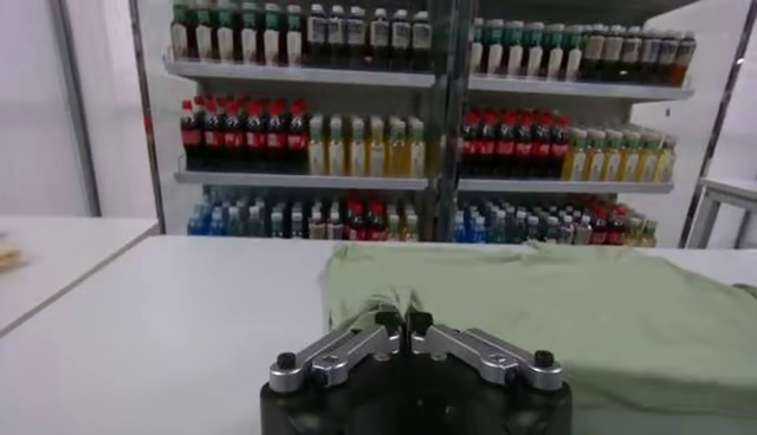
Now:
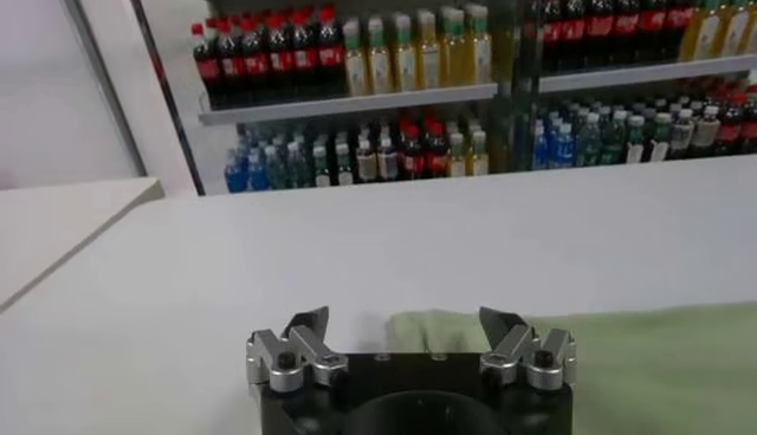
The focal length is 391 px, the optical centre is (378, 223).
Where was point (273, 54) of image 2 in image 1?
[249, 133]
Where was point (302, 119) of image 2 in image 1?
[265, 188]
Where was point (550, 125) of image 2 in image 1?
[469, 216]
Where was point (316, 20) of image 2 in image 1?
[288, 111]
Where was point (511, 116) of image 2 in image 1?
[437, 205]
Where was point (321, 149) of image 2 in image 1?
[278, 215]
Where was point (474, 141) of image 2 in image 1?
[408, 222]
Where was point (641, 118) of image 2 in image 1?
[536, 219]
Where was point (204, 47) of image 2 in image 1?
[190, 119]
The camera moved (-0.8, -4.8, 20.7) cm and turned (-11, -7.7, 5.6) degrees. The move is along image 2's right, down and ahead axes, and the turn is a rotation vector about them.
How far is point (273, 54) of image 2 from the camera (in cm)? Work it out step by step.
Match in image 1: (249, 133)
Lens distortion: small
Without the rotation = (249, 133) rotated by (11, 7.7, -5.6) degrees = (287, 66)
Disparity in x = 287 - 273 = 14 px
Pixels from centre = 287 - 378 = -91 px
Depth = (focal length * move right - pixels from centre * move ahead) / disparity = (391 * (-0.8) - (-91) * 20.7) / 14 = (-312.8 - (-1883.7)) / 14 = 1570.9 / 14 = 112.2 cm
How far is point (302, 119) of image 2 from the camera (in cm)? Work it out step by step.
Match in image 1: (265, 188)
Lens distortion: small
Without the rotation = (265, 188) rotated by (11, 7.7, -5.6) degrees = (311, 121)
Disparity in x = 311 - 302 = 9 px, too small to triangulate
Depth by eye: about 140.7 cm
